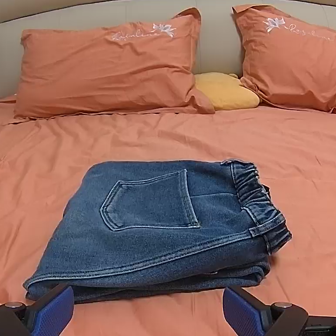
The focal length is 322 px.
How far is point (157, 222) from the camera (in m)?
0.455
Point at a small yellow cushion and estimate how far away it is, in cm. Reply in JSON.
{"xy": [227, 92], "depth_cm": 100.1}
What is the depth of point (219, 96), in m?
0.995
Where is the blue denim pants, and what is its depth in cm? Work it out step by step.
Pixel: (160, 231)
Edge pixels: (51, 237), (281, 213)
Size in pixels = √((281 − 51)² + (237 − 213)²) = 231 px
Physical size ≈ 31.7 cm
Distance from the camera = focal length × physical size / size in pixels = 322 × 31.7 / 231 = 44.2 cm
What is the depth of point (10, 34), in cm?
120.8
